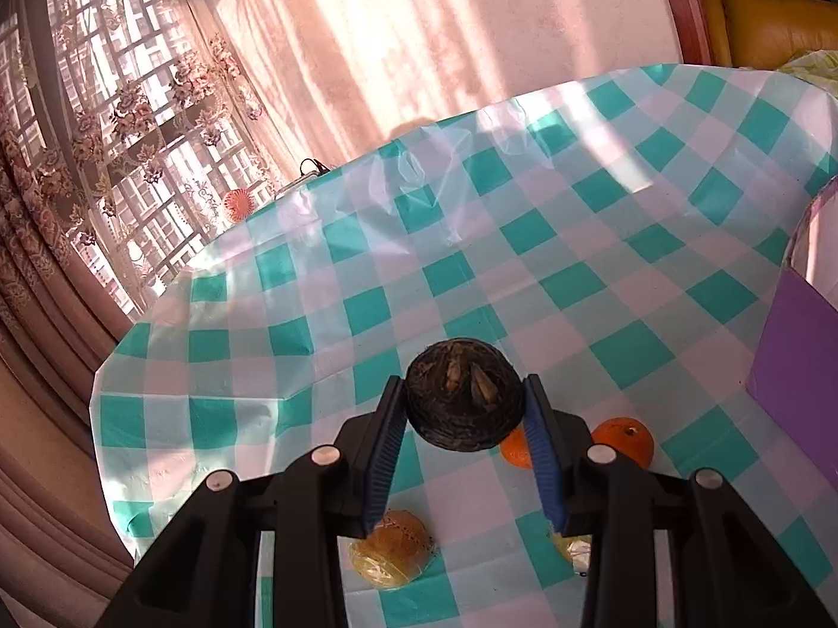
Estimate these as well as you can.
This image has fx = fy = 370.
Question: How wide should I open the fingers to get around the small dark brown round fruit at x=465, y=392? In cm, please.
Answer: Around 3.6 centimetres across.

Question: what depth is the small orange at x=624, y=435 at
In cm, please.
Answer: 19.9 centimetres, roughly.

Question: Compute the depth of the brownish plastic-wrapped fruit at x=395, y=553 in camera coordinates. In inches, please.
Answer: Around 7.7 inches.

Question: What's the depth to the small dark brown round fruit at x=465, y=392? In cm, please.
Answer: I'd say 10.5 centimetres.

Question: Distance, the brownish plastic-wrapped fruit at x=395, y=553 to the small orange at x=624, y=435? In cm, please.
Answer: My estimate is 16.6 centimetres.

